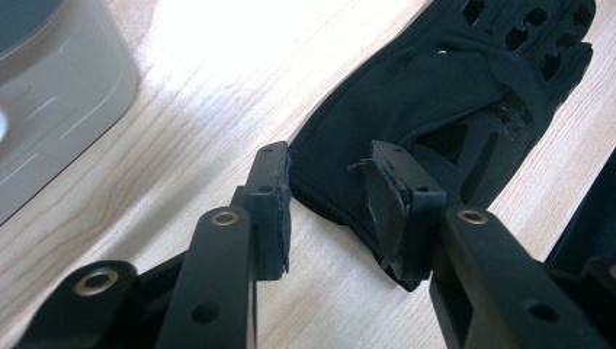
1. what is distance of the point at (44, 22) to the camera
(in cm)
Its depth is about 7.6 centimetres.
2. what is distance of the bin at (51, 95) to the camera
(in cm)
Its depth is about 9.8 centimetres.
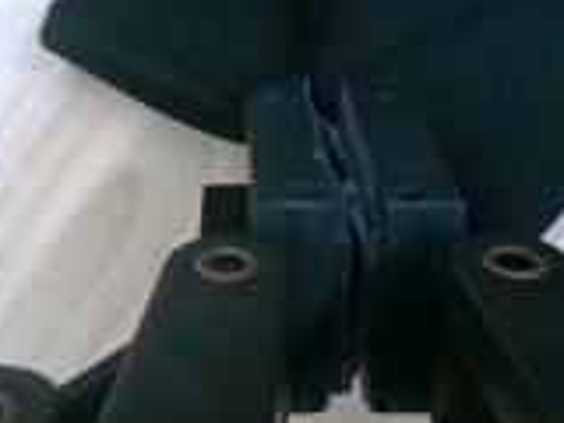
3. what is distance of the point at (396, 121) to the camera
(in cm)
Its depth is about 9.4 centimetres.
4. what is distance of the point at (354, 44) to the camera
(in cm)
Its depth is about 10.3 centimetres.
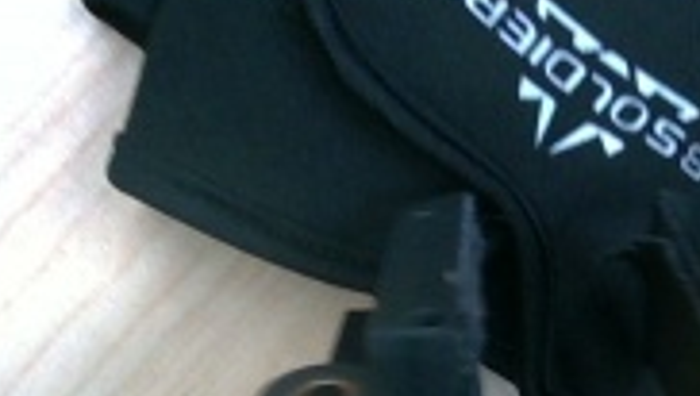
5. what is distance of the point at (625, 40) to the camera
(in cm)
Its depth is about 10.7 centimetres.
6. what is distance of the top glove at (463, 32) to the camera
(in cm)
Its depth is about 10.9 centimetres.
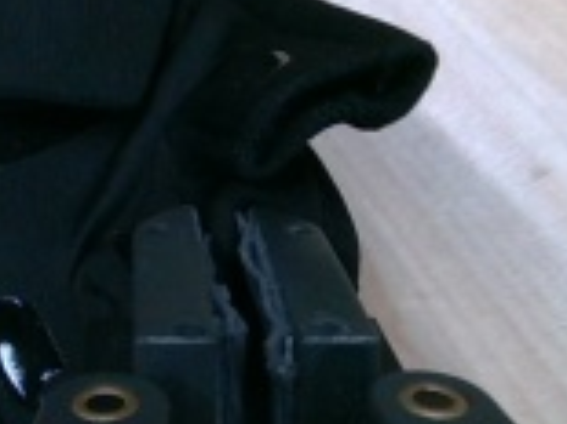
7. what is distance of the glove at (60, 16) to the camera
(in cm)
Its depth is about 13.8 centimetres.
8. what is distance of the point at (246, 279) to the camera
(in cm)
Its depth is about 9.3 centimetres.
